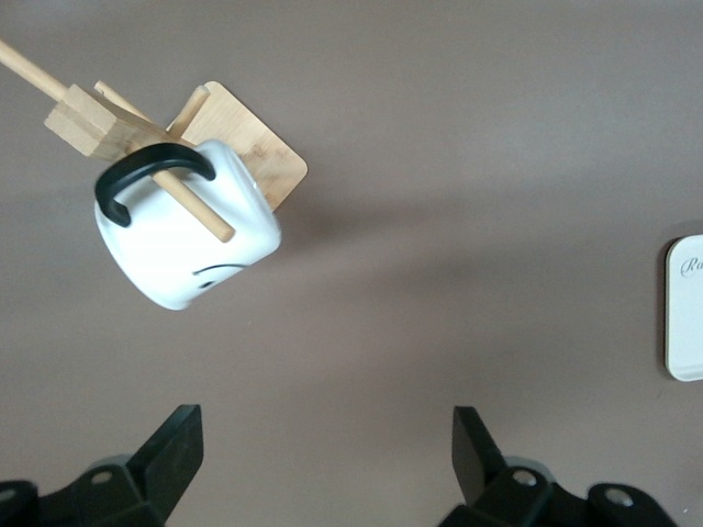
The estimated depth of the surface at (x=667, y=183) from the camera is 23.7 in.
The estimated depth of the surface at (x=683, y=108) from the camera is 23.1 in.
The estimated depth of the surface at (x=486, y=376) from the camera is 24.1 in.
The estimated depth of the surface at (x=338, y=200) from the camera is 21.9 in.
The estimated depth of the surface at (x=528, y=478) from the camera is 4.1 in.
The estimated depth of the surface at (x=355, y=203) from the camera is 22.0 in.
